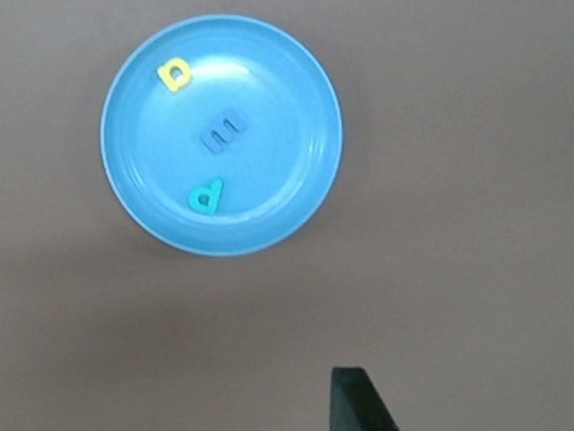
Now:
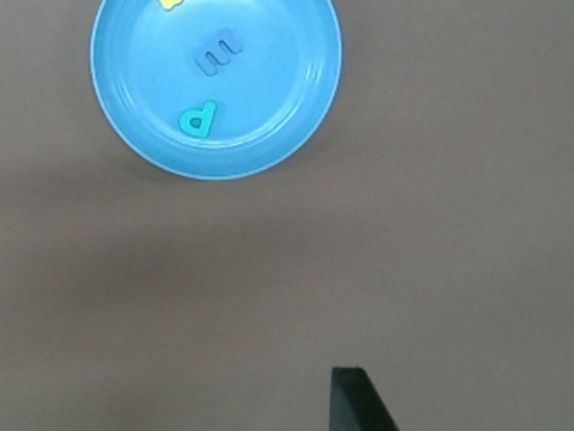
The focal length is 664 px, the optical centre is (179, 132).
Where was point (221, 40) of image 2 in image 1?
[225, 119]
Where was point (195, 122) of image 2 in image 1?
[203, 199]
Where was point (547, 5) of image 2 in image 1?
[536, 77]
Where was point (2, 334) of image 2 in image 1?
[16, 418]
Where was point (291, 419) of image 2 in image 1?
out of view
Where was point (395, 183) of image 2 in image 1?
[402, 254]
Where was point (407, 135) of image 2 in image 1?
[410, 206]
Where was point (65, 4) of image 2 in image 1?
[76, 90]
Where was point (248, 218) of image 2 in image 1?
[258, 292]
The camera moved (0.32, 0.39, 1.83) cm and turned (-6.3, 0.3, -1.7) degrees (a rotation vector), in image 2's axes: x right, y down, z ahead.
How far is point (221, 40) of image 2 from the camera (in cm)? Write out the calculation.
Match in image 1: (225, 119)
Lens distortion: small
Corrected for the turn = (225, 119) rotated by (6.3, -0.3, 1.7) degrees = (223, 47)
Shift in y = 47 - 40 = 7 px, too small to triangulate
Depth by eye ~ 53.6 cm
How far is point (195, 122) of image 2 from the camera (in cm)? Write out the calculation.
Match in image 1: (203, 199)
Lens distortion: small
Corrected for the turn = (203, 199) rotated by (6.3, -0.3, 1.7) degrees = (198, 126)
Shift in y = 126 - 122 = 4 px, too small to triangulate
Depth by eye ~ 54.5 cm
